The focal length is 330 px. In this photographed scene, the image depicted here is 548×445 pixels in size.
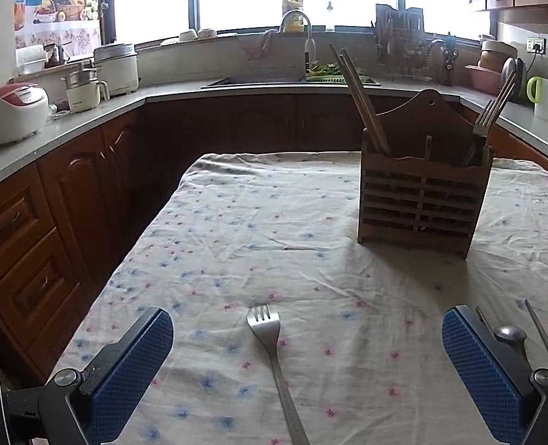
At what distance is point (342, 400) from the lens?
218mm

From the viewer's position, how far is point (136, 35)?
192.3 centimetres

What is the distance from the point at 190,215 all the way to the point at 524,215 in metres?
0.53

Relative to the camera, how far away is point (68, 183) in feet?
3.19

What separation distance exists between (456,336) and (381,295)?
0.23 m

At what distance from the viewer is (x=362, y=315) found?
29.2 cm

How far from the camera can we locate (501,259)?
1.110ft

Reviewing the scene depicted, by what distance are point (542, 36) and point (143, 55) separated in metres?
2.37

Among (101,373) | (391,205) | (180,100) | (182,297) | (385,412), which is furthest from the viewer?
(180,100)

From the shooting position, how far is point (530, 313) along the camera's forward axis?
0.841 feet

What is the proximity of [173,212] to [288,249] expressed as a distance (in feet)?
0.67

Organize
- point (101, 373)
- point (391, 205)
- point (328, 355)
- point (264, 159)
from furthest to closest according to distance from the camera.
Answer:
point (264, 159) > point (391, 205) > point (328, 355) > point (101, 373)

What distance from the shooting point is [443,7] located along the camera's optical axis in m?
1.53

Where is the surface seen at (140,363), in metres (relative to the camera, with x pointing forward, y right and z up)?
(0.088, -0.041, -0.043)

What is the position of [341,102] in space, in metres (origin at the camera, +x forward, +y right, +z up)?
(1.288, 0.277, 0.503)

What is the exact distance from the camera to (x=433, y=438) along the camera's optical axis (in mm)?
176

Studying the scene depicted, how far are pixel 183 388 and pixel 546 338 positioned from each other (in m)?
0.34

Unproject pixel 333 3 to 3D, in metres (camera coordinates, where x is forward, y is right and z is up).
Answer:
(1.567, 0.314, 1.258)

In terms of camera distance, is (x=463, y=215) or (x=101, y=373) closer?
(x=101, y=373)

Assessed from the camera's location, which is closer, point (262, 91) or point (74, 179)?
point (74, 179)

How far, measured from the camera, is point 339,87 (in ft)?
4.09

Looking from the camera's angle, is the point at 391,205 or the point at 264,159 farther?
the point at 264,159

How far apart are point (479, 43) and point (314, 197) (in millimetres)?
1881
